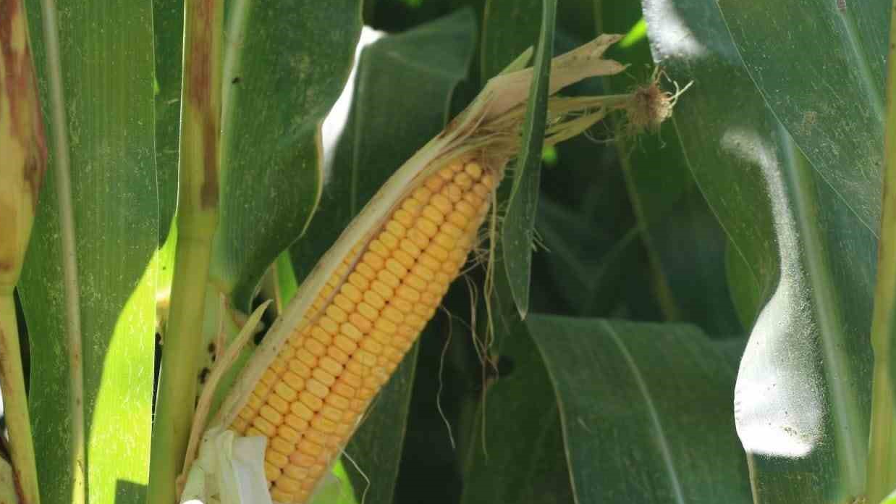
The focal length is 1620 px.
If I'm looking through this camera, how far away is the corn cob at 394,272 in millimetres? No need to be exact. Digits only.
646
Please report the distance between the lens and the spot at 478,163. Measure in millimetres. No need to be exact. Digits only.
666
How far does the spot at 5,468 lie from the point of view of this shot in millimetres? No need to be exact. Digits only.
572
what is distance between the corn cob at 394,272 and the spot at 87,74
Measure in millimetres. No need to be exact. Digits only.
140
Can you tell how far the spot at 291,355 is from the camera in millimetres? No need to be exact. Digits only.
643
From where this photo was taken, how far away is the spot at 87,74 in millimetres? No need to be exact. Digits only.
589
Let me check the distance from the spot at 478,163 to the spot at 5,468. Measure in millimetres. No need to be exact. Digits only.
225
